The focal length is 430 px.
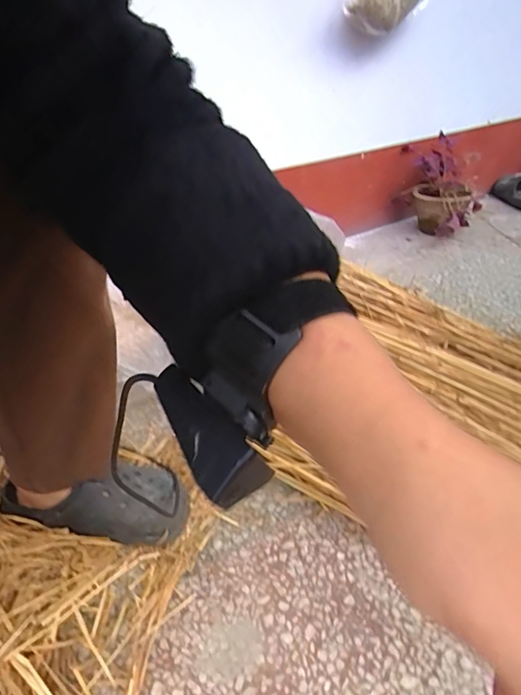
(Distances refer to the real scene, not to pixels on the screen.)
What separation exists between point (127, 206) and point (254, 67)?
1202 millimetres

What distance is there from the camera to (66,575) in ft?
1.61

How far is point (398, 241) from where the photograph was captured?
1395 millimetres

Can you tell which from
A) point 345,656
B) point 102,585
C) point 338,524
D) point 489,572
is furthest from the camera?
point 338,524

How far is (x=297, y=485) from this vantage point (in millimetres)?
599

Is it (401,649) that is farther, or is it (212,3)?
(212,3)

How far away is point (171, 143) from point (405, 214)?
135.7 cm

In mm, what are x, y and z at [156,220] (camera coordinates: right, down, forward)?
(-47, -57, 192)

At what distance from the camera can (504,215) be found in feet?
5.18

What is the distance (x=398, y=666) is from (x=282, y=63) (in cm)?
125.4

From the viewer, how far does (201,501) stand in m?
0.60

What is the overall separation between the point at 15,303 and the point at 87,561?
1.105ft

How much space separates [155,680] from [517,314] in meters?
0.99

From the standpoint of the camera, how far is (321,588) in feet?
1.65

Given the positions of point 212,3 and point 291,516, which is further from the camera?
point 212,3

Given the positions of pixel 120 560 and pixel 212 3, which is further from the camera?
pixel 212 3

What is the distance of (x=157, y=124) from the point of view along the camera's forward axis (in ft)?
0.63

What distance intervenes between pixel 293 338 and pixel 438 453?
0.218ft

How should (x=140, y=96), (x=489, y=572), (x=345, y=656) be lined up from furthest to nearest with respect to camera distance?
(x=345, y=656) > (x=140, y=96) > (x=489, y=572)

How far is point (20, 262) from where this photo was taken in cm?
36.1

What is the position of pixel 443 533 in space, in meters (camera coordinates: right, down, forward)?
(0.054, 0.055, 0.127)

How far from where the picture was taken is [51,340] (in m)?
0.39

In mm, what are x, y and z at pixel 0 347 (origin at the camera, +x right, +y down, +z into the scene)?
(-236, 0, 387)
